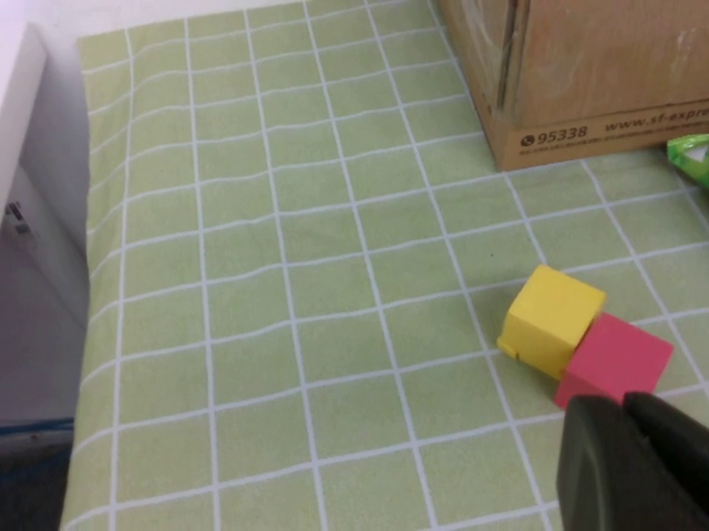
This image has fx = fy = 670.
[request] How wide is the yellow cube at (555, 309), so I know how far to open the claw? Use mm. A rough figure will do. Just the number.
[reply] 35
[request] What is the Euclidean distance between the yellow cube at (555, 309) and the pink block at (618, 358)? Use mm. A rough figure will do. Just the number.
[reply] 36
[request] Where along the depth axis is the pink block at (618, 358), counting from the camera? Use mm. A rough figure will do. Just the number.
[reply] 304
